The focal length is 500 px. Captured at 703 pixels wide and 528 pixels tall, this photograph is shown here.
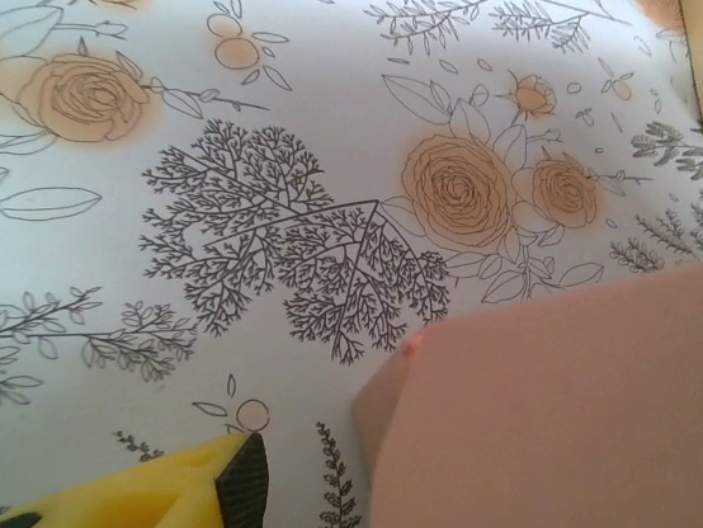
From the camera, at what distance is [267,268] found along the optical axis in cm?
12.7

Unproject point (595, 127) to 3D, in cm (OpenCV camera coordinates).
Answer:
(9.3, -5.2, 18.4)

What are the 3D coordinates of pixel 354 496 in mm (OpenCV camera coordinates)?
(1, 55, 114)

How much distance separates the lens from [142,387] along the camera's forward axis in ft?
0.36

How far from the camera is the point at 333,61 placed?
0.16 meters

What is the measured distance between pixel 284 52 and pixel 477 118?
0.218 ft

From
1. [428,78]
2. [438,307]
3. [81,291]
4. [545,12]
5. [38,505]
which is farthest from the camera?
[545,12]

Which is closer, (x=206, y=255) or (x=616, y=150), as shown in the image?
(x=206, y=255)

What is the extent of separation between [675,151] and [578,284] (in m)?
0.09

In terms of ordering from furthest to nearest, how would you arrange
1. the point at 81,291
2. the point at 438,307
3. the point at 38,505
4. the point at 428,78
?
the point at 428,78 > the point at 438,307 > the point at 81,291 > the point at 38,505

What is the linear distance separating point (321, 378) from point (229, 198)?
2.06 inches

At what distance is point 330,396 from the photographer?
0.12 metres

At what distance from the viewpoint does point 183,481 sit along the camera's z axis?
7.2 cm

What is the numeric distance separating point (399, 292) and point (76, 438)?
0.269 ft

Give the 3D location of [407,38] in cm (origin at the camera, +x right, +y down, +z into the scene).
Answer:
(1.9, -7.7, 17.0)

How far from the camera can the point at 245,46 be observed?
148mm

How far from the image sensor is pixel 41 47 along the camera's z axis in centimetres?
13.0

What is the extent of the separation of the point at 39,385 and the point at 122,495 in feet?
0.15

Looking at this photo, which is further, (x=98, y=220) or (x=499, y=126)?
(x=499, y=126)

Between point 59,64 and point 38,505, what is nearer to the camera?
point 38,505

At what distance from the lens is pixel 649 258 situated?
0.554 feet

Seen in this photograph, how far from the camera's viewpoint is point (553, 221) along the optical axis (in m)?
0.16
